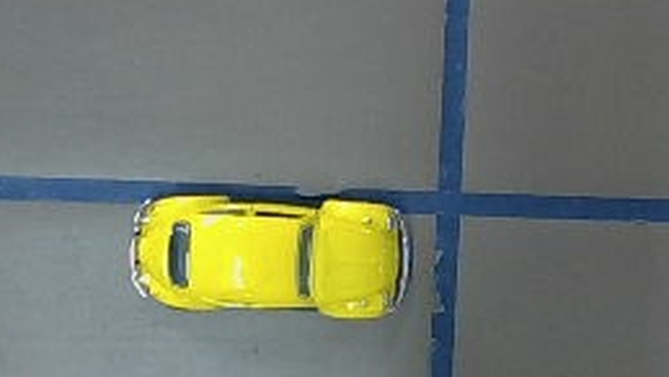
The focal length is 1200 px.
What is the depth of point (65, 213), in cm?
50.5
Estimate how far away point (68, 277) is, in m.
0.506
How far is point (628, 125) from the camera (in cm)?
50.4
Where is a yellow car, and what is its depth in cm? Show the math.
Pixel: (337, 259)
Opposite edges: (132, 254), (408, 260)
Size in the image = sqrt((408 - 132)^2 + (260 - 254)^2) = 276 px
Real size ≈ 11.2 cm
Distance from the camera = focal length * real size / size in the image = 1200 * 11.2 / 276 = 48.7 cm
